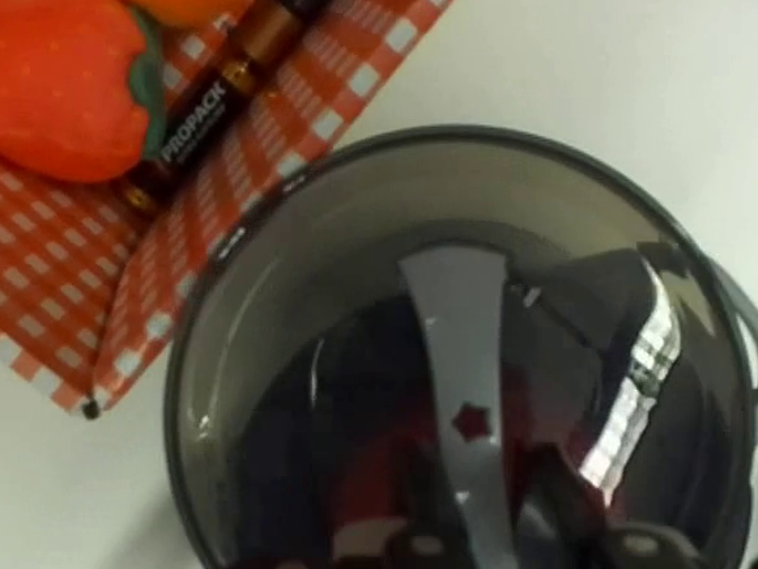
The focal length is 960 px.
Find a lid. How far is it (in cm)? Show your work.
Position in the image: (456, 311)
Endpoints: (183, 328), (750, 396)
Size in pixels = √((750 − 183)² + (396 − 328)²) = 571 px
Actual size ≈ 10.7 cm
Distance from the camera = focal length × actual size / size in pixels = 960 × 10.7 / 571 = 18.0 cm
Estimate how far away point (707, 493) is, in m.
0.18
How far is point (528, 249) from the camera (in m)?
0.18
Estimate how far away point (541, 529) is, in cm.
14.5
